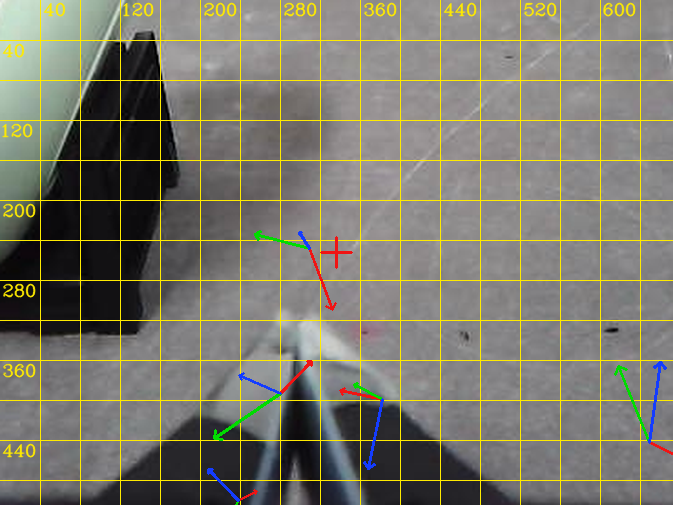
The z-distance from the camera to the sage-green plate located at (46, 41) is 22.4 centimeters.
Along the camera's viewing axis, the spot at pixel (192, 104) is 46.7 centimeters out.
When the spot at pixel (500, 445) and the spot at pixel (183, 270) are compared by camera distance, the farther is the spot at pixel (183, 270).
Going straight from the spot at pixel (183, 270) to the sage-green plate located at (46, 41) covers 14.1 centimeters.
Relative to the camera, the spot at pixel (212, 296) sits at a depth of 33.3 centimeters.
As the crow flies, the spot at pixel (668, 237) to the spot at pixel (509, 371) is 10.3 centimeters.
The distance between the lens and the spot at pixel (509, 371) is 29.3 centimeters.
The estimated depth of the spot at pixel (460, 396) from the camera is 28.5 centimeters.
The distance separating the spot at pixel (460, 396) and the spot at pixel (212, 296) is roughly 10.8 centimeters.
